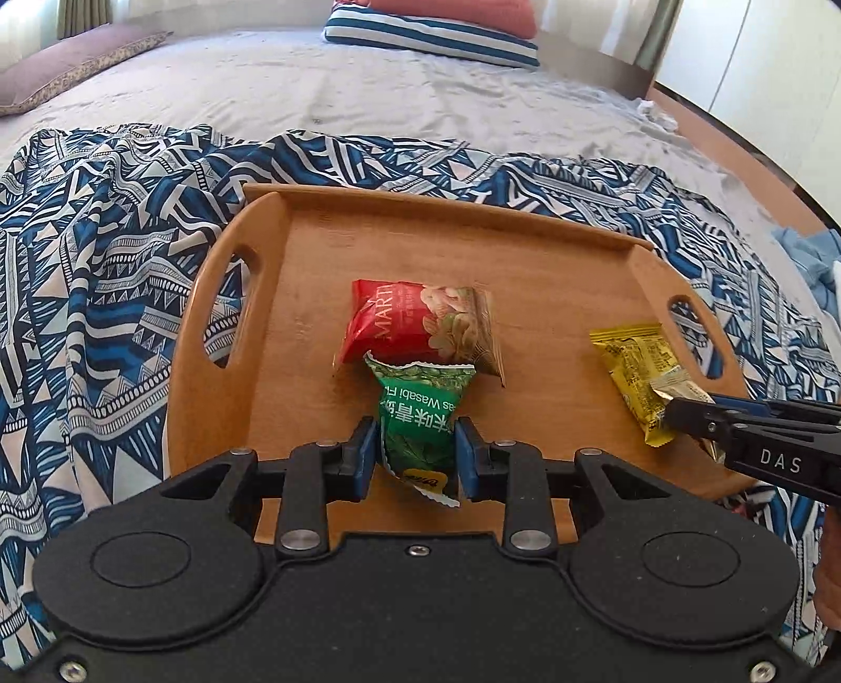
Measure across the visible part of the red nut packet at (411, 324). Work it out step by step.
Actual size ≈ 7.1 cm
Endpoints: (352, 317), (494, 336)
Size in pixels = √((494 − 352)² + (336 − 317)²) = 143 px
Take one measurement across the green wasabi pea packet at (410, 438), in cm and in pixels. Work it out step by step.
Actual size ≈ 4.8 cm
Endpoints: (405, 481), (420, 362)
Size in pixels = √((420 − 405)² + (481 − 362)²) = 120 px
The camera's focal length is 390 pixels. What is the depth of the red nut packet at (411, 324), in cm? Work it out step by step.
Distance from the camera = focal length × actual size ÷ size in pixels = 390 × 7.1 ÷ 143 = 19.4 cm
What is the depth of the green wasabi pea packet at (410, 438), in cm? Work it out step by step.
Distance from the camera = focal length × actual size ÷ size in pixels = 390 × 4.8 ÷ 120 = 15.6 cm
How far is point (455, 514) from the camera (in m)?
0.163
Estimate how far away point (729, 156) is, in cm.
83.8
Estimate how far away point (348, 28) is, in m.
0.823
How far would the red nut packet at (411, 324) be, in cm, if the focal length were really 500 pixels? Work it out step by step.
Distance from the camera = focal length × actual size ÷ size in pixels = 500 × 7.1 ÷ 143 = 24.8 cm
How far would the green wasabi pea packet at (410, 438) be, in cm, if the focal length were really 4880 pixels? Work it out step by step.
Distance from the camera = focal length × actual size ÷ size in pixels = 4880 × 4.8 ÷ 120 = 195.2 cm
